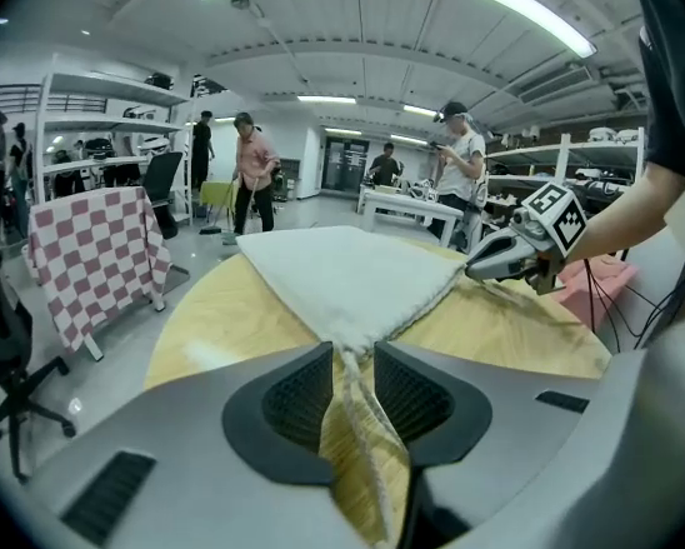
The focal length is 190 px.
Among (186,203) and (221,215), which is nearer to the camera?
(186,203)

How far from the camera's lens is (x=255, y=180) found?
1.718 meters

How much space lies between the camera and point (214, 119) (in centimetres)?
411.7

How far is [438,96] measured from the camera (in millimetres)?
2591

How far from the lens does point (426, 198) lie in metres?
1.245

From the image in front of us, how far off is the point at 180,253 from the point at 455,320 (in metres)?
2.449

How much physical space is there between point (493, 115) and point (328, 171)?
4528mm

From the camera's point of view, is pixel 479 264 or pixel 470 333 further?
pixel 479 264

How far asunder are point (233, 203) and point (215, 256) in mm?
1160

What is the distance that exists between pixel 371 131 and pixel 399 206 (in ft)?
17.127

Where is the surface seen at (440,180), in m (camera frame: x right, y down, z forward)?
(0.834, -0.787, 1.362)

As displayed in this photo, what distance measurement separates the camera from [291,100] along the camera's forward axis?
352.8cm

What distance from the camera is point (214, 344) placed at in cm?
13.1

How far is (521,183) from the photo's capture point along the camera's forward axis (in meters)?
2.085

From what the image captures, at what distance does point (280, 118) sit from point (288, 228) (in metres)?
4.054

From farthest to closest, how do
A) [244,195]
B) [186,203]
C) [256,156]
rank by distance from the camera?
[186,203] > [244,195] > [256,156]

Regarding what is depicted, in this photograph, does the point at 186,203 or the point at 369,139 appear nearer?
the point at 186,203

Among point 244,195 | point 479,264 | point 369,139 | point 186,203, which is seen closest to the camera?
point 479,264

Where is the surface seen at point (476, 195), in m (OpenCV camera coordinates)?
(1.084, -0.616, 1.229)

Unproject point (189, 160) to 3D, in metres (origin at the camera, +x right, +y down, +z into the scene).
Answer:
(-2.331, -1.621, 2.095)

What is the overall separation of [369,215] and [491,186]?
3990 mm

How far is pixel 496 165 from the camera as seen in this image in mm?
2584

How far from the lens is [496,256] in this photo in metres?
0.217
